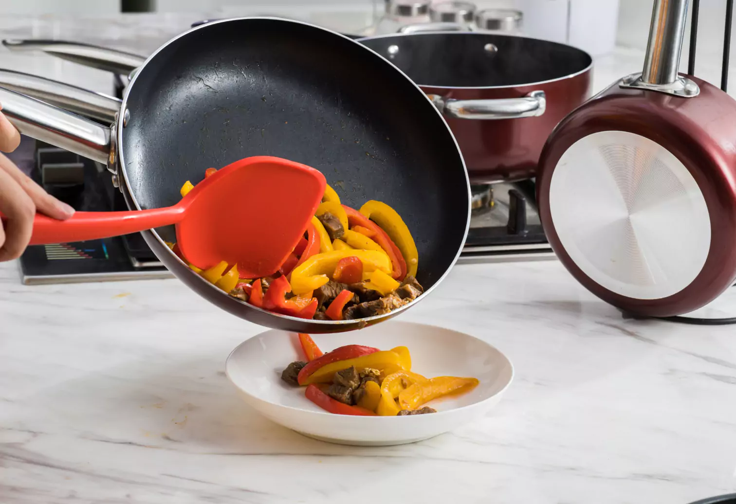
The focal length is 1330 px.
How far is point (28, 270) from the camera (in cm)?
121.2
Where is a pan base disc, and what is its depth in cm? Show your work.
Pixel: (630, 215)
Endpoints: (573, 144), (686, 285)
Size in pixels = √((686 - 573)² + (285 - 144)²) = 181 px
Physical size ≈ 15.0 cm
Distance = focal length · physical size / size in pixels = 1330 · 15.0 / 181 = 110.2 cm
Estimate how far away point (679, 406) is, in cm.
100.2
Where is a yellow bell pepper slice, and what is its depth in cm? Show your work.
Pixel: (327, 266)
Endpoints: (291, 278), (386, 255)
Size in pixels = √((386 - 291)² + (278 - 255)²) = 98 px
Physical size ≈ 7.3 cm
Distance = focal length · physical size / size in pixels = 1330 · 7.3 / 98 = 99.1 cm
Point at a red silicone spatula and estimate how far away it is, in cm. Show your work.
Pixel: (218, 215)
Endpoints: (31, 238), (318, 205)
Size in pixels = √((318 - 31)² + (238 - 205)²) = 289 px
Physical size ≈ 20.2 cm
Distance = focal length · physical size / size in pixels = 1330 · 20.2 / 289 = 93.0 cm
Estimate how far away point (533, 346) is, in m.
1.101
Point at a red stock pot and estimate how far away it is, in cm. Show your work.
Pixel: (493, 91)
Endpoints: (358, 40), (561, 117)
Size in pixels = √((561 - 358)² + (117 - 40)²) = 217 px
Physical size ≈ 21.0 cm
Distance = focal length · physical size / size in pixels = 1330 · 21.0 / 217 = 128.7 cm
